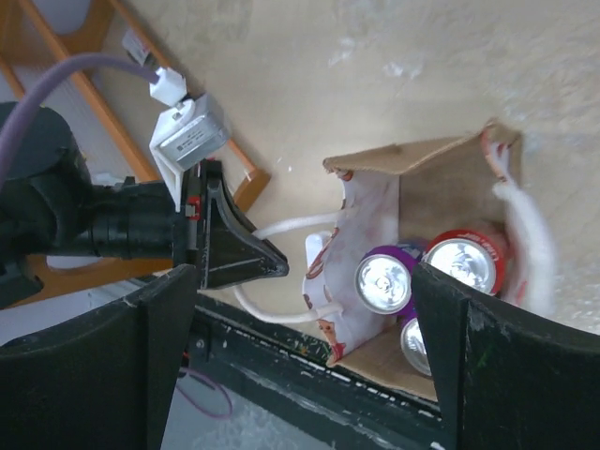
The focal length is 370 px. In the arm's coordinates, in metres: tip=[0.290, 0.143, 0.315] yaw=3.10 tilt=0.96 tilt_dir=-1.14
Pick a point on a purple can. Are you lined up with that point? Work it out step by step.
Purple can: pixel (384, 278)
Going straight down, the gripper lands at: (458, 225)
Error right in the image ~ -0.038 m
Error up in the image ~ -0.042 m
Image right, in the arm's axes = (cos(yaw), sin(yaw)) = (cos(3.10), sin(3.10)) = (-0.999, 0.042)
Image up, in the arm's axes = (-sin(yaw), cos(yaw)) = (-0.042, -0.999)
Move = error right * image right + error up * image up = -0.038 * (-0.999, 0.042) + (-0.042) * (-0.042, -0.999) = (0.040, 0.040) m
Goal = tip + move = (0.290, 0.143) + (0.040, 0.040) = (0.330, 0.183) m
Distance to move = sqrt(0.040**2 + 0.040**2) = 0.057 m
Lined up (within 0.02 m)? 0.057 >= 0.02, so no
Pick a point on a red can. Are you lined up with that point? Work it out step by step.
Red can: pixel (464, 265)
Going straight down, the gripper lands at: (458, 225)
Error right in the image ~ 0.028 m
Error up in the image ~ -0.024 m
Image right, in the arm's axes = (cos(yaw), sin(yaw)) = (cos(3.10), sin(3.10)) = (-0.999, 0.042)
Image up, in the arm's axes = (-sin(yaw), cos(yaw)) = (-0.042, -0.999)
Move = error right * image right + error up * image up = 0.028 * (-0.999, 0.042) + (-0.024) * (-0.042, -0.999) = (-0.027, 0.025) m
Goal = tip + move = (0.290, 0.143) + (-0.027, 0.025) = (0.263, 0.168) m
Distance to move = sqrt((-0.027)**2 + 0.025**2) = 0.037 m
Lined up (within 0.02 m)? 0.037 >= 0.02, so no
